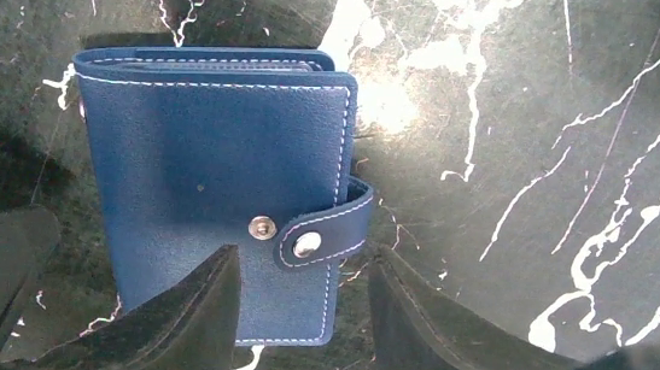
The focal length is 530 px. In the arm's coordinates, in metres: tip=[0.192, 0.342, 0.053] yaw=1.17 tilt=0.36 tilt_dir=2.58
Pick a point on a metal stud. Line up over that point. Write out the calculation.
Metal stud: at (310, 240)
Going straight down, the gripper lands at: (281, 236)
Gap right in the image ≈ 0.008 m
Gap up in the image ≈ -0.002 m
Image right, in the arm's axes = (cos(yaw), sin(yaw)) = (cos(1.17), sin(1.17)) = (0.390, 0.921)
Image up, in the arm's axes = (-sin(yaw), cos(yaw)) = (-0.921, 0.390)
Move = gap right × image right + gap up × image up = 0.008 × (0.390, 0.921) + (-0.002) × (-0.921, 0.390) = (0.005, 0.007) m
Target = tip + move = (0.192, 0.342) + (0.005, 0.007) = (0.197, 0.349) m
Distance to move = √(0.005² + 0.007²) = 0.009 m
Lined up before moving (within 0.02 m)? 0.009 < 0.02, so yes
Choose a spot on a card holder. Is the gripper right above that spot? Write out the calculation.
Card holder: at (221, 123)
Going straight down, the gripper lands at: (281, 236)
Gap right in the image ≈ -0.015 m
Gap up in the image ≈ 0.034 m
Image right, in the arm's axes = (cos(yaw), sin(yaw)) = (cos(1.17), sin(1.17)) = (0.390, 0.921)
Image up, in the arm's axes = (-sin(yaw), cos(yaw)) = (-0.921, 0.390)
Move = gap right × image right + gap up × image up = -0.015 × (0.390, 0.921) + 0.034 × (-0.921, 0.390) = (-0.037, -0.001) m
Target = tip + move = (0.192, 0.342) + (-0.037, -0.001) = (0.155, 0.341) m
Distance to move = √((-0.037)² + (-0.001)²) = 0.037 m
Lined up (within 0.02 m)? 0.037 ≥ 0.02, so no
